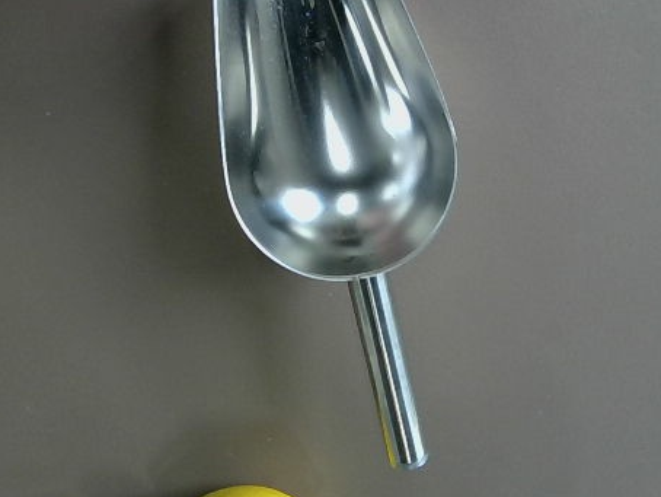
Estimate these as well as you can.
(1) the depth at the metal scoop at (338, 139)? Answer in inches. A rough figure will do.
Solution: 12 inches
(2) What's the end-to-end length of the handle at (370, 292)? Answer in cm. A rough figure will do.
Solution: 9 centimetres
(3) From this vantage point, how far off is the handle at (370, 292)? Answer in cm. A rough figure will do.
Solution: 29 centimetres
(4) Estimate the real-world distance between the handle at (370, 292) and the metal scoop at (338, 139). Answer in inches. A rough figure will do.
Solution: 3 inches
